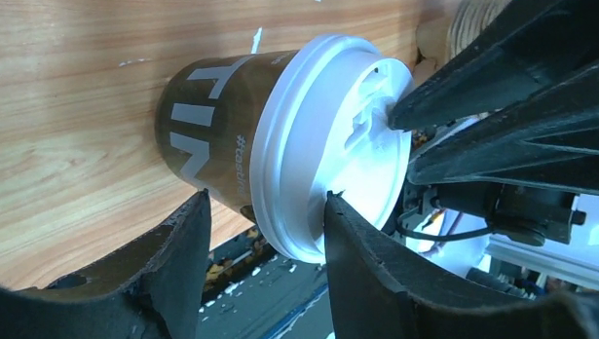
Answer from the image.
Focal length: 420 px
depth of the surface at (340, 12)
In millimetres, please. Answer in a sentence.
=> The range from the camera to the surface at (340, 12) is 304 mm.
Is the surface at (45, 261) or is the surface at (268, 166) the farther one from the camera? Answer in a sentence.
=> Of the surface at (45, 261) and the surface at (268, 166), the one with the larger depth is the surface at (45, 261).
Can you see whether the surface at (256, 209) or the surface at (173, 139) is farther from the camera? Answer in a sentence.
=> Of the surface at (256, 209) and the surface at (173, 139), the more remote from the camera is the surface at (173, 139).
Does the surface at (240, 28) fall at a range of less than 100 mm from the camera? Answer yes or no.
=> No.
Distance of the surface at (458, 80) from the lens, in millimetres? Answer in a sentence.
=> The camera is separated from the surface at (458, 80) by 156 mm.
